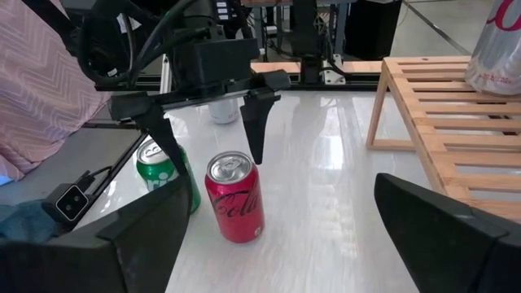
The estimated depth of the upright red cola can at [234, 198] from the camera is 292mm.
Aligning the TCP with the upright red cola can at [234, 198] requires a shift to the left.
